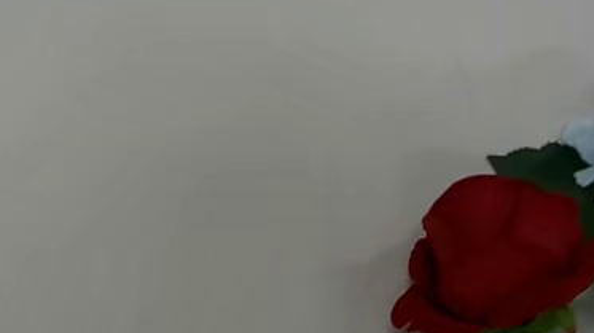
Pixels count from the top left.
To get to the red flower, what vertical direction in the photo does the serrated leaf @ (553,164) need to move in?
Options: down | up
=> down
With fingers that open to 10 cm, is the red flower narrow enough for the gripper to close around it?
Options: Yes | No
=> Yes
To place the red flower at the horizontal centre of the image, should we move it left or right?
Options: left | right
=> left
If we moved the serrated leaf instead of the camera, which way sideways would it need to go to be horizontally centred in the photo?
Options: left | right
=> left
